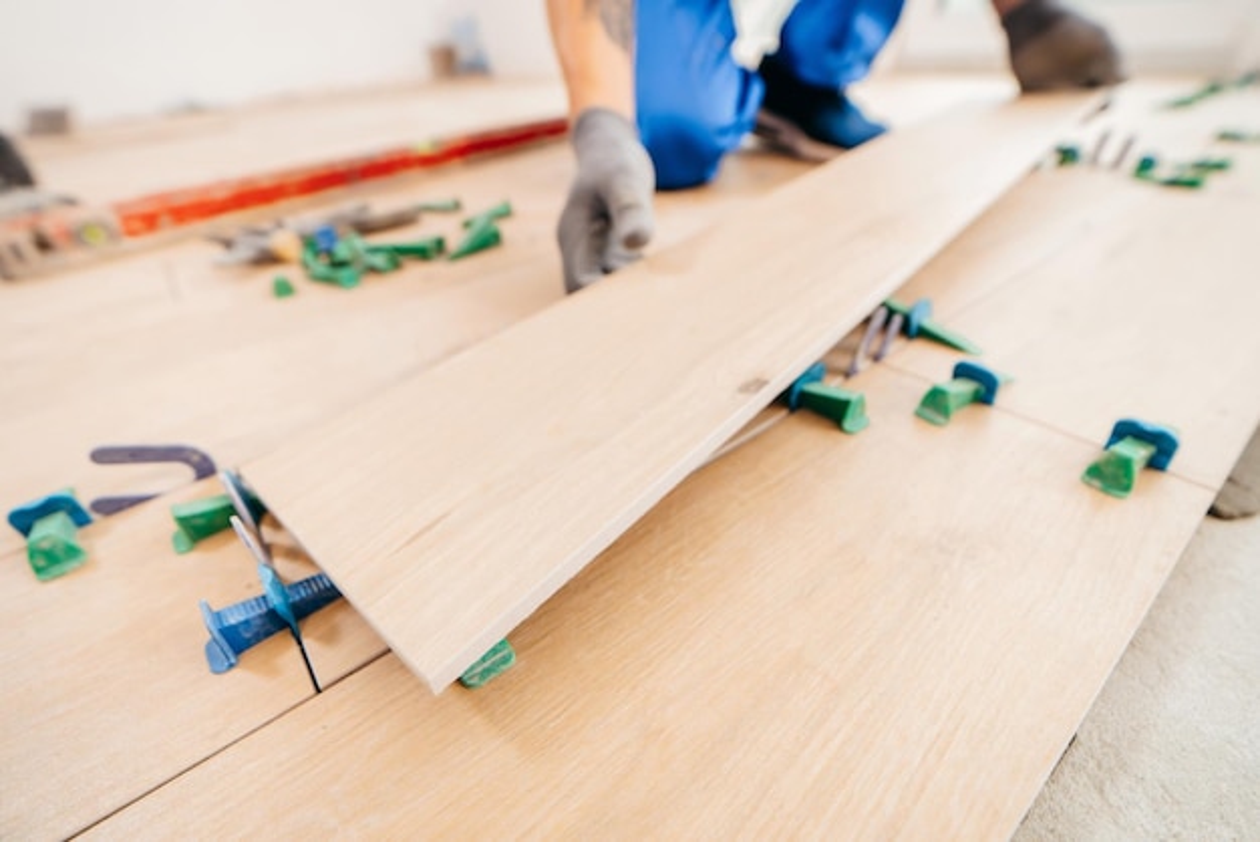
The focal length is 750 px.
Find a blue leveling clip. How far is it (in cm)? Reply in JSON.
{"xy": [260, 619], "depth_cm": 51.1}
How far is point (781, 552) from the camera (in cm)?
55.4
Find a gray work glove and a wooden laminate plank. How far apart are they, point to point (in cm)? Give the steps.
Gray work glove: at (604, 200), depth ≈ 81.5 cm
Wooden laminate plank: at (618, 391), depth ≈ 59.5 cm
Offset in the image plane ≈ 21.6 cm
Depth offset = 81.5 - 59.5 = 22.0 cm
Distance = √(offset in the image plane² + depth offset²) = √(21.6² + 22.0²) = 30.8 cm
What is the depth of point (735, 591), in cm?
53.1
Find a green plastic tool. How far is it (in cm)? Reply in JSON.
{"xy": [1130, 456], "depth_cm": 57.6}
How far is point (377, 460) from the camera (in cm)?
55.6
